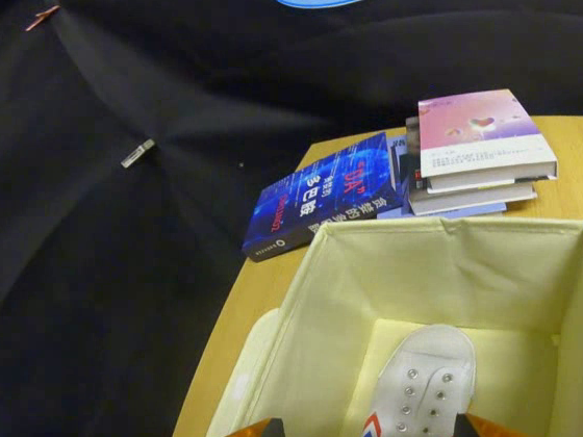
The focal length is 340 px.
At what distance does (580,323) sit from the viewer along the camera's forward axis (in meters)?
0.150

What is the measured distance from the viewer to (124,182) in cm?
86.1

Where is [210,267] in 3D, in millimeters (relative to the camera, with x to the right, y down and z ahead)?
(-245, 158, 999)

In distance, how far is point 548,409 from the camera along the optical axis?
0.588ft

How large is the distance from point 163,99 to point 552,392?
40.02 inches

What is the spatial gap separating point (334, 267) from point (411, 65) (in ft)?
1.837

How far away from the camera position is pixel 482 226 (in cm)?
19.6

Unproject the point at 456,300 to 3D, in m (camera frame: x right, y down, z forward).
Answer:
(0.144, 0.080, 0.267)

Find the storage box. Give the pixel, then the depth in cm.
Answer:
(445,260), 23.8 cm

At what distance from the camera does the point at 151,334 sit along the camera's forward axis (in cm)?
80.7

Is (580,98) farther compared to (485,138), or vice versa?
(580,98)

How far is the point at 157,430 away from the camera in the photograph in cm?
70.3

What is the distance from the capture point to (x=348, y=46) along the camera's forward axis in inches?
24.22

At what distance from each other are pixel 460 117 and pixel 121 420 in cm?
102.5

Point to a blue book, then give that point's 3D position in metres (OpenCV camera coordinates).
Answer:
[323, 194], at (0.046, -0.042, 0.510)

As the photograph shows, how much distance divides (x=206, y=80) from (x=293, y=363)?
0.803 metres

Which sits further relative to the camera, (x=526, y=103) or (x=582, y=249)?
(x=526, y=103)

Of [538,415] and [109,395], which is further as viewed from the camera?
[109,395]

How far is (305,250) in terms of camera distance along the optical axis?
0.524 meters
